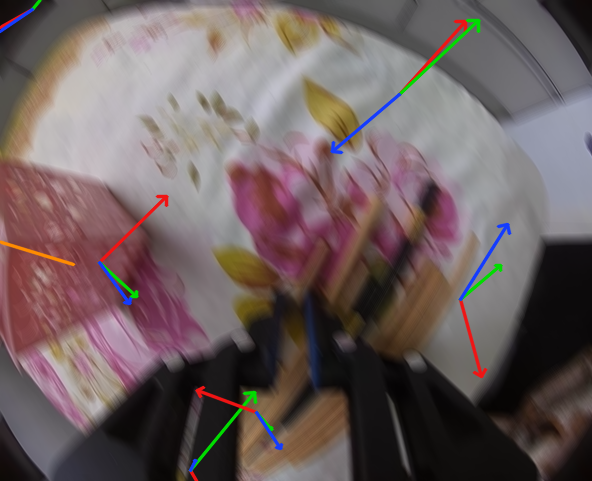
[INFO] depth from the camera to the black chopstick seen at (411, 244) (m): 0.12
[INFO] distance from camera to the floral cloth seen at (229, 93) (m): 0.12
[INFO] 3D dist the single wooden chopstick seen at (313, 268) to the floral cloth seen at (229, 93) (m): 0.12
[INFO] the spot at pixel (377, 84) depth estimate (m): 0.12
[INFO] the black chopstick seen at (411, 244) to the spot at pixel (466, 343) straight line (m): 0.11
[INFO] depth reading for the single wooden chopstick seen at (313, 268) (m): 0.12
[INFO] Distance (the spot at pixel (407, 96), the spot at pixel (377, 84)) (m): 0.02
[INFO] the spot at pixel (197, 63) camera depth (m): 0.12
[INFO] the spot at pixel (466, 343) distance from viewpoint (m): 0.13
